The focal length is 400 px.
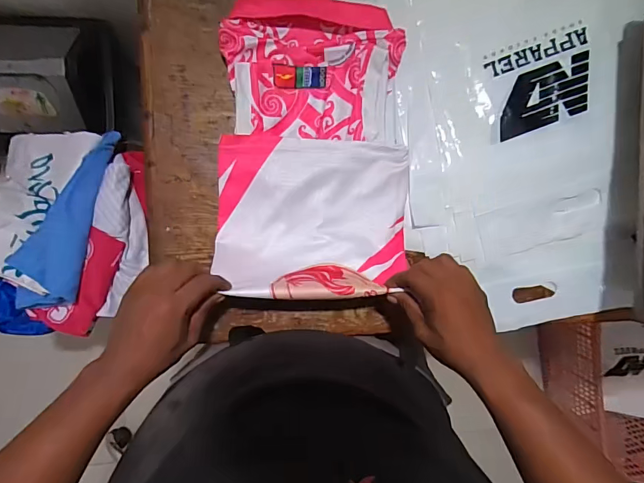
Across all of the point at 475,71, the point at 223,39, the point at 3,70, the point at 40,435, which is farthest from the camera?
the point at 3,70

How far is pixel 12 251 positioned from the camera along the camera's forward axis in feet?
2.166

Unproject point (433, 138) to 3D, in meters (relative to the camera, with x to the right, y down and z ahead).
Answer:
(0.158, -0.146, 0.575)

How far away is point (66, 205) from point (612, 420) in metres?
1.730

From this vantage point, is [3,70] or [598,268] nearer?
[598,268]

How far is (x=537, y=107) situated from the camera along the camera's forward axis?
561mm

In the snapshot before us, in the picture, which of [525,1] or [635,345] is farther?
[635,345]

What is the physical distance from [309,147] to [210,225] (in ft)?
0.562

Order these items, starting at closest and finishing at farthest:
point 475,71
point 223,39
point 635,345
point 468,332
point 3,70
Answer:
point 468,332 → point 223,39 → point 475,71 → point 3,70 → point 635,345

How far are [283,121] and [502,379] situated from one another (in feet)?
1.329

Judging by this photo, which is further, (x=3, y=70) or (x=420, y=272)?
(x=3, y=70)

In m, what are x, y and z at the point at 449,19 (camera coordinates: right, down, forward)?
(0.175, -0.306, 0.559)

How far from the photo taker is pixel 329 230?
1.809 ft

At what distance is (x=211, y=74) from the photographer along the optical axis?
0.542 meters

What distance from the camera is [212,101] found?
547mm

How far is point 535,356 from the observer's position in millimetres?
1418

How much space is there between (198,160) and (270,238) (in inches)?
5.82

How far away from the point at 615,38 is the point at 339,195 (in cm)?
42.7

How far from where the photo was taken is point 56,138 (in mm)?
672

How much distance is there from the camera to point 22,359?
142.2 cm

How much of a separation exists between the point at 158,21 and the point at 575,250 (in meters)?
0.662

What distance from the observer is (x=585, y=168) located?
0.575 metres

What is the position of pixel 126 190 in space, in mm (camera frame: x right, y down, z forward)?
(-330, -87, 675)
